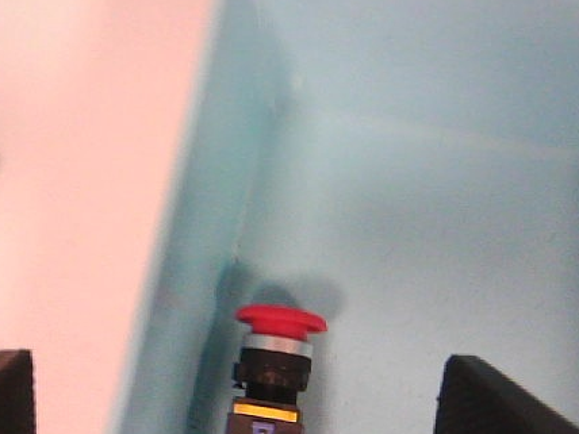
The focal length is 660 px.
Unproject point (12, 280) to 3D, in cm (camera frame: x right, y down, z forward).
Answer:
(-13.1, 3.0, 30.8)

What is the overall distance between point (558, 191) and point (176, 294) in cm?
18.1

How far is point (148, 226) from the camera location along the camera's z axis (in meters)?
0.32

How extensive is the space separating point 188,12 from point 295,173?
0.347 feet

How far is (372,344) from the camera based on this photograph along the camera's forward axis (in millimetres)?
296

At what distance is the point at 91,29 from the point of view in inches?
13.58

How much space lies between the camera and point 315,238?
1.009 ft

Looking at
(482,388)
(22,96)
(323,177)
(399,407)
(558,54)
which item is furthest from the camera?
(22,96)

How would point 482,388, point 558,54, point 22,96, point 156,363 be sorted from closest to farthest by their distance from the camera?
point 482,388, point 156,363, point 558,54, point 22,96

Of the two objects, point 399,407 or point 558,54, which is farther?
point 399,407

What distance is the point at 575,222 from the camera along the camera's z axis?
0.31 metres

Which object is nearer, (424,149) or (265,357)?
(265,357)

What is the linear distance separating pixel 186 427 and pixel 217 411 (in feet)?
0.06

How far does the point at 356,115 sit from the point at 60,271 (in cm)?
15.9

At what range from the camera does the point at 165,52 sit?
340 mm

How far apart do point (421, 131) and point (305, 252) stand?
78 millimetres

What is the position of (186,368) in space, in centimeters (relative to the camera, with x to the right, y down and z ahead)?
(-4.1, 6.0, 25.9)

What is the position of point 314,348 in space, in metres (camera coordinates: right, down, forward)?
(0.011, 0.058, 0.296)

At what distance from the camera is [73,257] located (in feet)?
1.02

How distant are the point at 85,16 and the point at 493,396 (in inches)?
12.25

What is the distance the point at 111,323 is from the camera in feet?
0.99

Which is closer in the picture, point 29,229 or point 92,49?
point 29,229

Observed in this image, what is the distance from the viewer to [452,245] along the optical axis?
1.001ft
